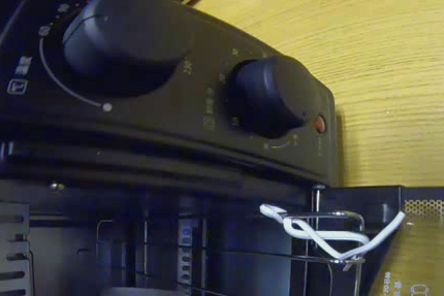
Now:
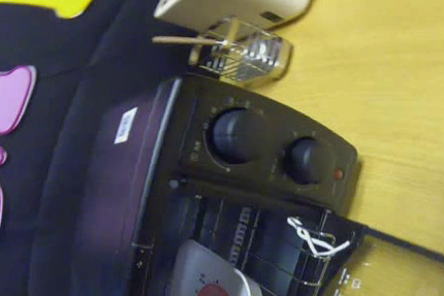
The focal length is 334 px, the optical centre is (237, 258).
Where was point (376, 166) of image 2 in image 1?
[363, 112]
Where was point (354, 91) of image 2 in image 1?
[293, 37]
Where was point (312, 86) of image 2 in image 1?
hidden
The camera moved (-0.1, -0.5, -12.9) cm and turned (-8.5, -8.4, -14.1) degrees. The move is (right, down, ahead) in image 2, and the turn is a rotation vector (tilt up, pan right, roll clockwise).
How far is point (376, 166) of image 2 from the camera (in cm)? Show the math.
Match in image 1: (363, 112)
Lens distortion: too large to triangulate
Depth by eye ≈ 26.6 cm
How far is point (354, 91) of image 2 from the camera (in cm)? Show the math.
Match in image 1: (293, 37)
Lens distortion: too large to triangulate
Depth by eye ≈ 28.7 cm
